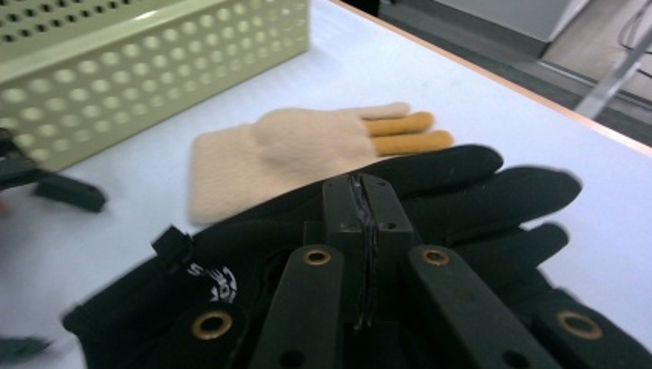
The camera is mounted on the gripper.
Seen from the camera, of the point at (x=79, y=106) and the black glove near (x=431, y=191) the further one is the point at (x=79, y=106).
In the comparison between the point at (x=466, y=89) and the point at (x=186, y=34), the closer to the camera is the point at (x=186, y=34).
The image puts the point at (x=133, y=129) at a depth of twenty-eight centimetres.
